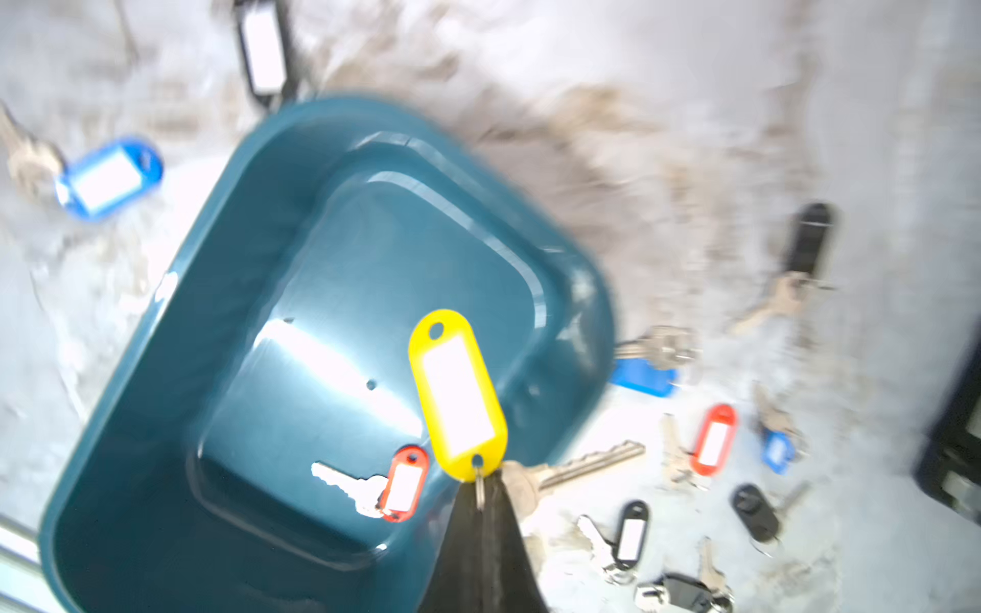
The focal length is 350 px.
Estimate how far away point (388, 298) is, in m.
0.194
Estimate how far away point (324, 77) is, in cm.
17.2
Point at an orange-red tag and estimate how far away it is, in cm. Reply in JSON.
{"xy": [410, 463], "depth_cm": 21.2}
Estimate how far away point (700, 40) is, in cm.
18.6
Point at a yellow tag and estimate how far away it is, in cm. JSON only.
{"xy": [461, 407], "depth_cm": 9.2}
